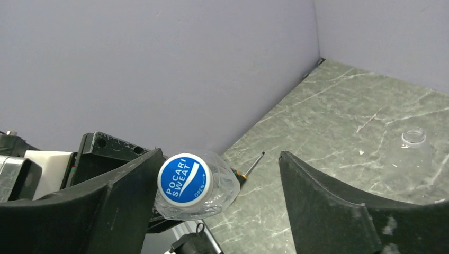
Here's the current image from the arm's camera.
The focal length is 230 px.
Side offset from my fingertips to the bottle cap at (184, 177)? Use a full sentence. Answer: The lateral move that lines the hand up with the bottle cap at (184, 177) is 18 millimetres left.
